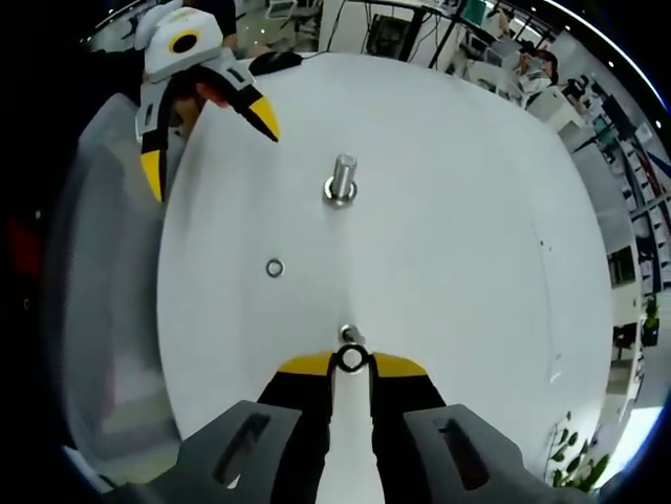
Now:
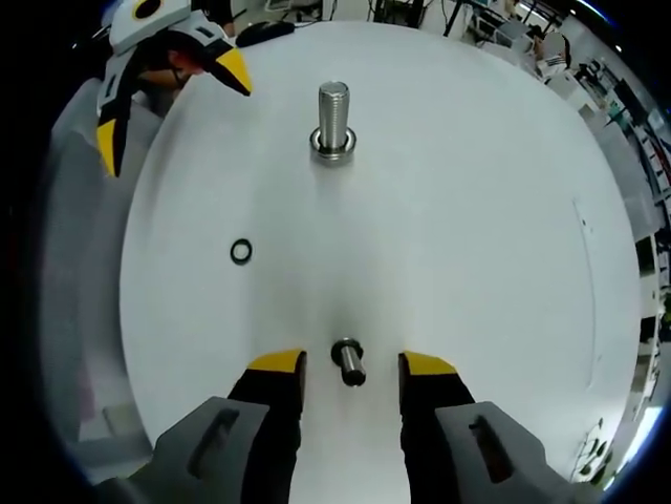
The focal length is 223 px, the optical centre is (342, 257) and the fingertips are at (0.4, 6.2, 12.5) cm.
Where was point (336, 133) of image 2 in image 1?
[344, 187]
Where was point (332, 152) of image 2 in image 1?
[340, 199]
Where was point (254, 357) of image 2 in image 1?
[284, 360]
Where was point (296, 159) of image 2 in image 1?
[311, 199]
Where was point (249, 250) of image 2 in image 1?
[280, 267]
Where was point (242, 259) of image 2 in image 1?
[275, 274]
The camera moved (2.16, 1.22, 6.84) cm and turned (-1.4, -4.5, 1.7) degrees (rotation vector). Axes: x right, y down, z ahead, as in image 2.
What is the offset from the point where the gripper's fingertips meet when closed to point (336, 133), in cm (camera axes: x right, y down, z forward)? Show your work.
Match in image 1: (344, 187)
Lens distortion: too large to triangulate
Estimated depth ≈ 13.7 cm
Right of the camera ≈ -0.5 cm
Down from the camera ≈ -8.5 cm
Offset = (right, down, depth) - fingertips = (-0.5, -8.5, 13.7) - (0.4, 6.2, 12.5) = (-0.9, -14.7, 1.2) cm
Is that point where the fingertips would close? no
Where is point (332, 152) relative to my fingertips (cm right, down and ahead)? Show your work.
Match in image 1: (340, 199)
Lens distortion: too large to triangulate
Estimated depth ≈ 15.2 cm
Right of the camera ≈ -0.7 cm
Down from the camera ≈ -7.7 cm
Offset = (right, down, depth) - fingertips = (-0.7, -7.7, 15.2) - (0.4, 6.2, 12.5) = (-1.1, -13.9, 2.7) cm
Is that point where the fingertips would close? no
